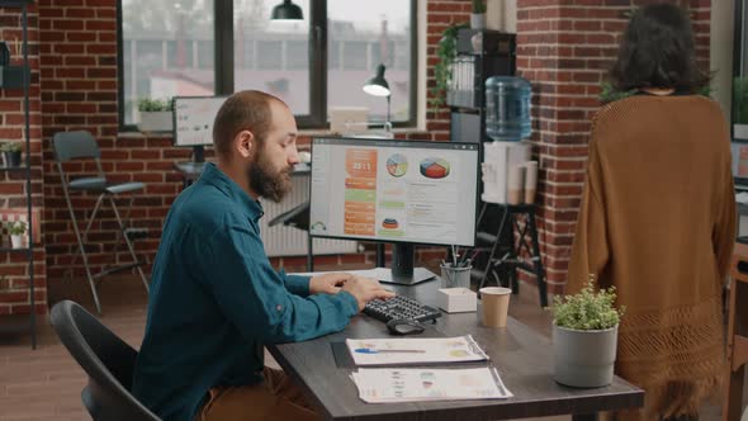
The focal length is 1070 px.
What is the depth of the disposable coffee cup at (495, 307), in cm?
272.5
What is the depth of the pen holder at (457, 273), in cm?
304.9
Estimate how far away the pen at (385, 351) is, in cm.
245.9
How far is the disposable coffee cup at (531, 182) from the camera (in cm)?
628.1
